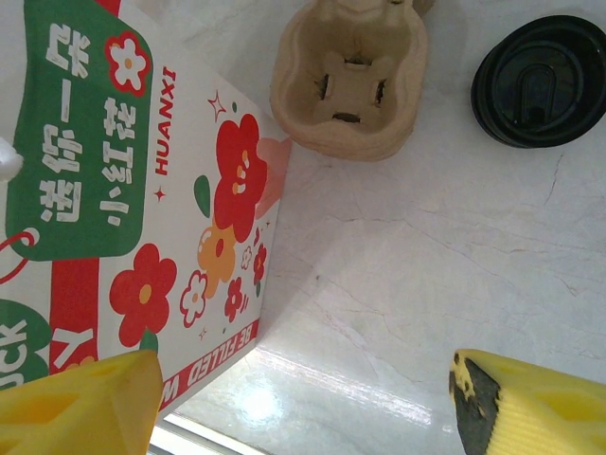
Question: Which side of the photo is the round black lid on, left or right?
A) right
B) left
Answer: A

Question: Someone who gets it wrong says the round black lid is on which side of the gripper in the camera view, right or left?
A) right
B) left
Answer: B

